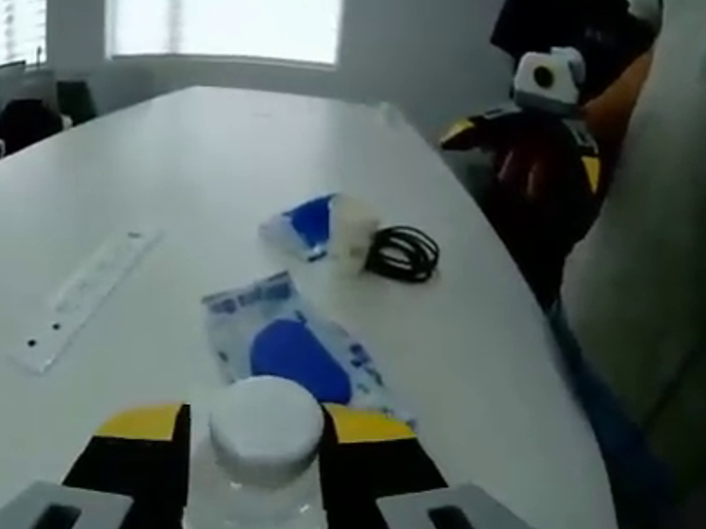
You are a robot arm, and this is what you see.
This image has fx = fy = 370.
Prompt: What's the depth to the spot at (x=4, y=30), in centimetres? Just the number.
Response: 166.8

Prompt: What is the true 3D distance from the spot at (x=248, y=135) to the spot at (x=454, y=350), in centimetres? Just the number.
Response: 77.8

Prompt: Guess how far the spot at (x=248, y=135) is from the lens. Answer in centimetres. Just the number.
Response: 90.7

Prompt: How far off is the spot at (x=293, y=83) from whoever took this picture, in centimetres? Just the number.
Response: 210.4

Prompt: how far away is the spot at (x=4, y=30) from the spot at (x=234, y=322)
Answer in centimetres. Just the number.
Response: 393.6

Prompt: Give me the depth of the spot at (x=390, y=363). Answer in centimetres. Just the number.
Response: 36.6

